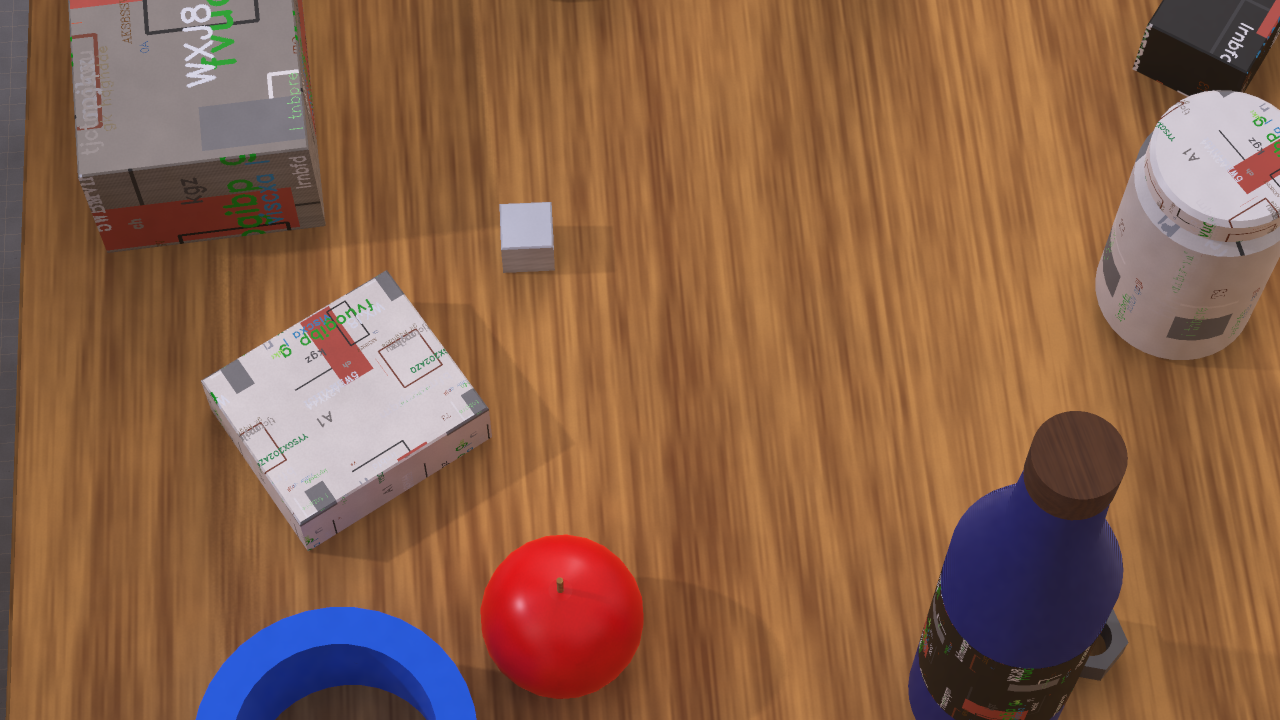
> width of the block seen at column 527, row 237?
My estimate is 21 millimetres.
> how far apart the bottle seen at column 1026, row 583 and the block seen at column 527, row 237
Somewhere around 307 millimetres.
> Estimate the distance from the camera to the jar.
Roughly 961 millimetres.
> How wide does the box seen at column 347, row 409 measure?
91 millimetres or so.
> Farther one, the block seen at column 527, row 237 or the bottle?
The block.
> Tell me the distance from the camera to the box seen at column 347, row 409.
That's 1014 millimetres.
